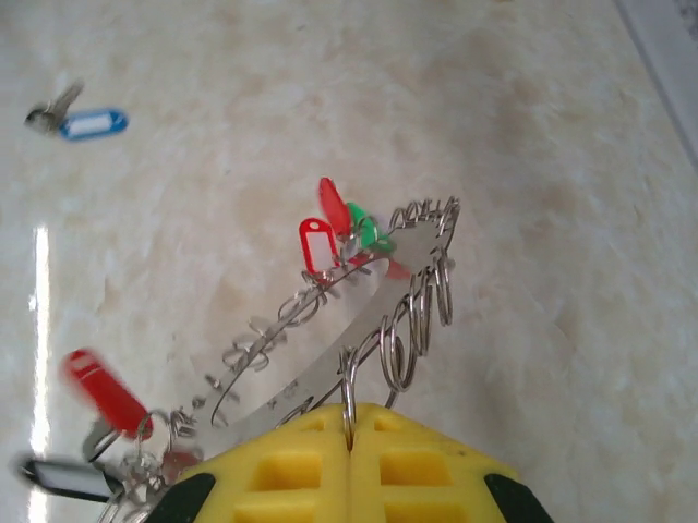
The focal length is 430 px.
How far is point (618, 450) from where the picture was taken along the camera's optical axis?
0.35 meters

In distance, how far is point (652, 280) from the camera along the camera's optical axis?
425mm

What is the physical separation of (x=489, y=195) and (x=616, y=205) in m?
0.15

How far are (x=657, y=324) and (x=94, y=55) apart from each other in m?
0.56

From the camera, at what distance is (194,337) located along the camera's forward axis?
0.982 ft

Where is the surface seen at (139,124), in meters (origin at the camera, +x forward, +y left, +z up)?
(0.340, 0.168, 0.113)

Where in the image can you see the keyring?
(348, 394)

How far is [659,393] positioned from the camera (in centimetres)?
38.3

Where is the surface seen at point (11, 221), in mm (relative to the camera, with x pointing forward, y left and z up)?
(293, 233, 31)

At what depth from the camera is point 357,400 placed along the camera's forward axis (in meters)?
0.32

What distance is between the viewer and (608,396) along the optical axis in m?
0.37

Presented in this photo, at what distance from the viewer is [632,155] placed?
18.84 inches

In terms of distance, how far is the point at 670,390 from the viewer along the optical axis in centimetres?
38.7

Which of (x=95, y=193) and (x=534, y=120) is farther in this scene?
(x=534, y=120)

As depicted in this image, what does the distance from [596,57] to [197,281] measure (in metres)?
0.54

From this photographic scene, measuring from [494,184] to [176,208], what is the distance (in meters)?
0.29

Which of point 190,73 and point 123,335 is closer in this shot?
point 123,335

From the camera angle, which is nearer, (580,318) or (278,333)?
(278,333)
